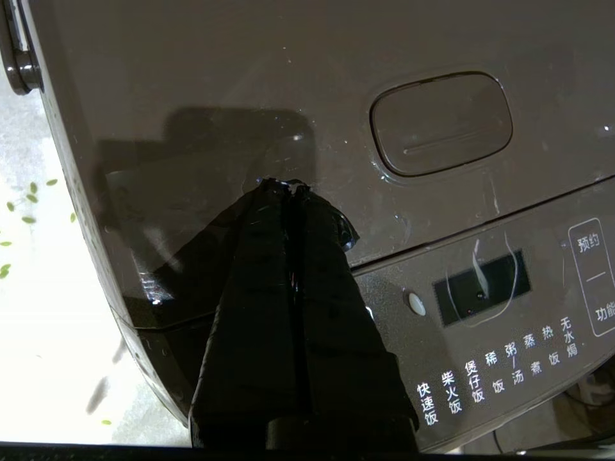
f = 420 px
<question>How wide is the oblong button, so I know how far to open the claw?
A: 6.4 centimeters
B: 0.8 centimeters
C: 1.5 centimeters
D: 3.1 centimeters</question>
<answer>D</answer>
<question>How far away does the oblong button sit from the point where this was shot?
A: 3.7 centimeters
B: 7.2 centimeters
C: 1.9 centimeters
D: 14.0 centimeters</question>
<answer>D</answer>
